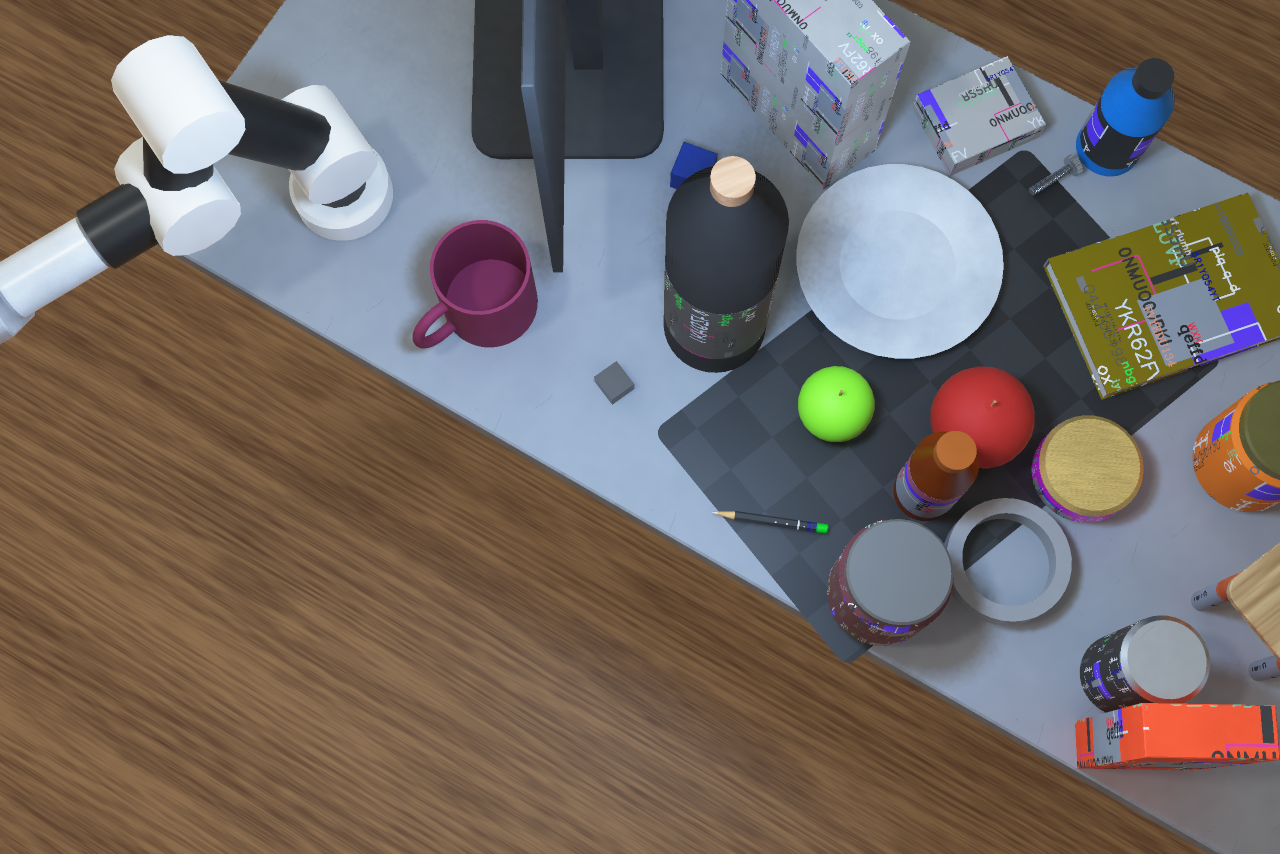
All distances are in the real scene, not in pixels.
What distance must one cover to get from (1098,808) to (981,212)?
108.9cm

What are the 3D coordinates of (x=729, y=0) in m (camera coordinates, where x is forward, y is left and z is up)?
(1.284, -0.073, 0.347)

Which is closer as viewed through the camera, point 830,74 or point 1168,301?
point 830,74

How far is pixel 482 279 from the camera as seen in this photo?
1360 mm

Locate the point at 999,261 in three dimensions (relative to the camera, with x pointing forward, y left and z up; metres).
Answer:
(1.349, -0.308, 0.142)

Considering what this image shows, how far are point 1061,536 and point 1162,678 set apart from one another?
163 millimetres

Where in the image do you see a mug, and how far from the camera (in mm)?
[480, 282], 1360 mm

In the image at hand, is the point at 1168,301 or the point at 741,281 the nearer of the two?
the point at 741,281

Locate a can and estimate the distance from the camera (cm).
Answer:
(1145, 664), 115.7 cm

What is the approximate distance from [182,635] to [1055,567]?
1.351 m

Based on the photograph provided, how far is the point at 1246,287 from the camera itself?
1339mm

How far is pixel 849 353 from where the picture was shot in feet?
4.414

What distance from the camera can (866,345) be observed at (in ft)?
4.367

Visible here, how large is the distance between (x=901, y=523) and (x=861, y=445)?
0.143m

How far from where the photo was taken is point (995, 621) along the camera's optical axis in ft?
4.180

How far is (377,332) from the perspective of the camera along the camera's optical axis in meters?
1.353

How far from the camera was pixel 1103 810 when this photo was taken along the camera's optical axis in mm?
2128

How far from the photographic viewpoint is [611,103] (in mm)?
1395

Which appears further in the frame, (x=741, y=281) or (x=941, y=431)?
(x=941, y=431)
